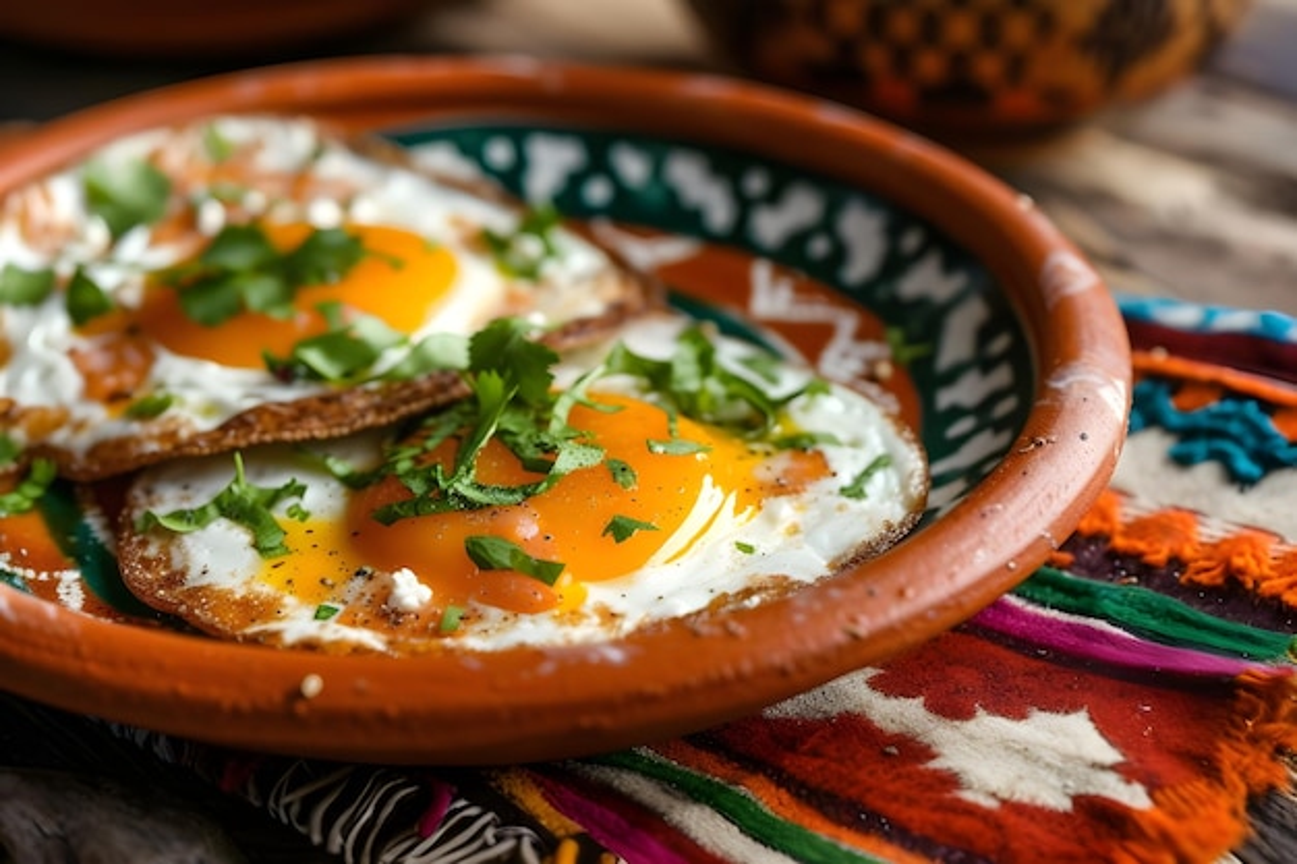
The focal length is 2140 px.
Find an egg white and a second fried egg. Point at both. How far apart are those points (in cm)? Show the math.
Egg white: at (616, 603), depth ~ 32.1 cm
Second fried egg: at (545, 535), depth ~ 32.9 cm
Difference across the image ~ 1.5 cm
Depth difference = 32.9 - 32.1 = 0.8 cm
Straight-line distance = sqrt(difference across the image**2 + depth difference**2) = sqrt(1.5**2 + 0.8**2) = 1.7 cm
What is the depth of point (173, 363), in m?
0.38
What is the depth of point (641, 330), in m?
0.39
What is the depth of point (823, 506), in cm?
34.2
